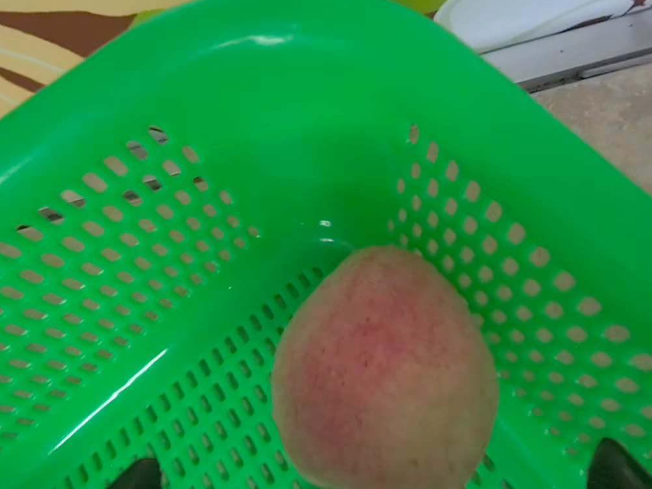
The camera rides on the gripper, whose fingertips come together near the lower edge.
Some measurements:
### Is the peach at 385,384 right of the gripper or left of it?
I'd say right.

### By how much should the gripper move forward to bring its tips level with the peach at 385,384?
1.9 centimeters forward.

